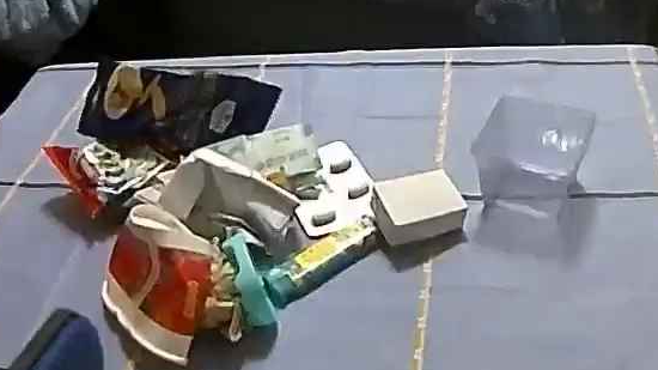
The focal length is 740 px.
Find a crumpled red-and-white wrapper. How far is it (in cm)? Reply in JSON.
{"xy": [154, 289], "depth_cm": 37.5}
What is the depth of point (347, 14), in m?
0.843
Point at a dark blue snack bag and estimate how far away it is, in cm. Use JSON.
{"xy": [172, 103], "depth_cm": 49.4}
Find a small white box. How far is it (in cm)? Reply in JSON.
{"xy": [420, 207], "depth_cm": 43.7}
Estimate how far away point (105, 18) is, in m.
1.003
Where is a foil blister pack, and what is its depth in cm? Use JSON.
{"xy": [336, 193], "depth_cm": 48.7}
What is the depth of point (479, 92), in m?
0.579
